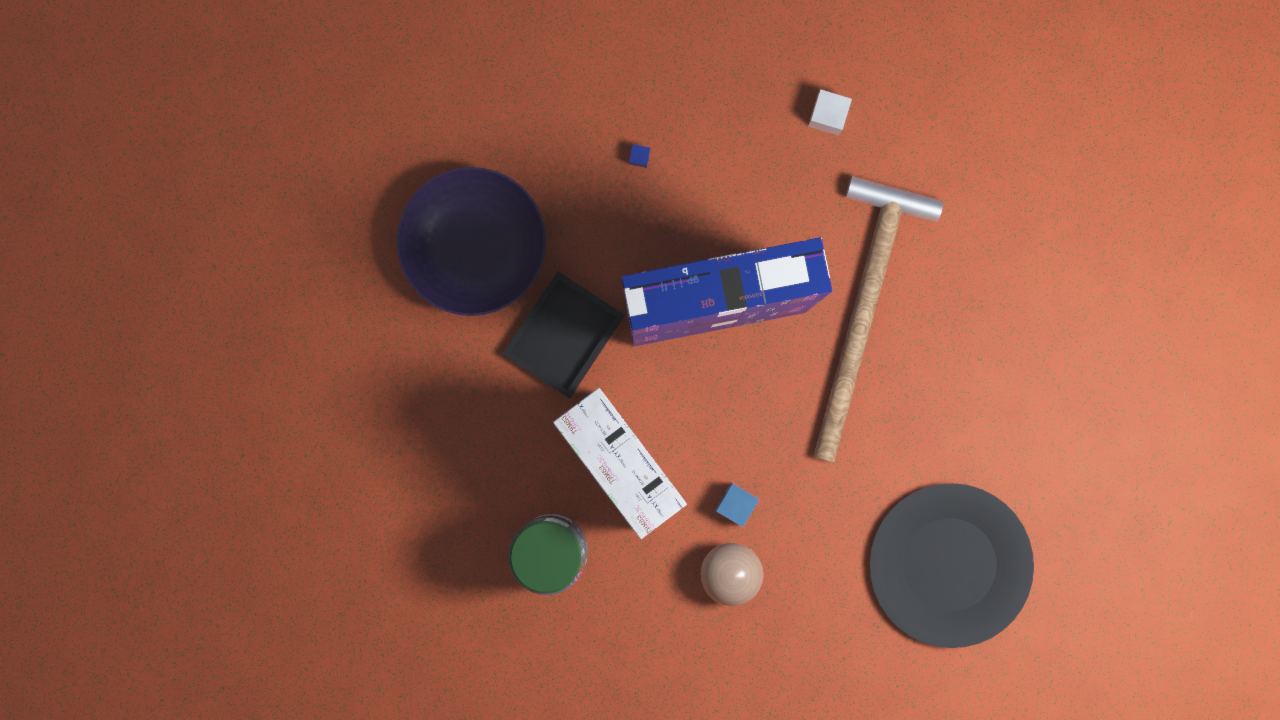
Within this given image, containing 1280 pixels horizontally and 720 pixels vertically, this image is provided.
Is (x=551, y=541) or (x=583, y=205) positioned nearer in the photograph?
(x=551, y=541)

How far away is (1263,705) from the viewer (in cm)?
202.7

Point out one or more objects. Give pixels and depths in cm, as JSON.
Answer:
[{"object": "box", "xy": [726, 291], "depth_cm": 175.2}, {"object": "tray", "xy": [563, 334], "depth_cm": 204.6}]

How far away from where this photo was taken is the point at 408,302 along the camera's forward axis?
80.75 inches

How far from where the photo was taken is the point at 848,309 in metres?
2.05

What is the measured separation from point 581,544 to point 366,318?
380 millimetres

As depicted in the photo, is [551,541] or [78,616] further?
[78,616]

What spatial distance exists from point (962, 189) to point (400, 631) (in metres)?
0.83

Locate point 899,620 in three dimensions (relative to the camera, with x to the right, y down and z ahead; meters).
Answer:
(0.299, 0.300, 2.019)

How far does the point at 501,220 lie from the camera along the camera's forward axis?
205.1 cm

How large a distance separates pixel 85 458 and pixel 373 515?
343 mm

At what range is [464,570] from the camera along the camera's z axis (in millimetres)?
2036

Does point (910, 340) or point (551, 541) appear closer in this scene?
point (551, 541)

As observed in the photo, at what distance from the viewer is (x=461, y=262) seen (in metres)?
2.05

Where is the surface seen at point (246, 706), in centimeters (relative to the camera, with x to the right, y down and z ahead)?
(-45.6, 40.1, 203.0)

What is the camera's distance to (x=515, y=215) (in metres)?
2.04

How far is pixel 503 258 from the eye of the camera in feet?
6.72

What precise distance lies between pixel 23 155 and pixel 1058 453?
1262 millimetres
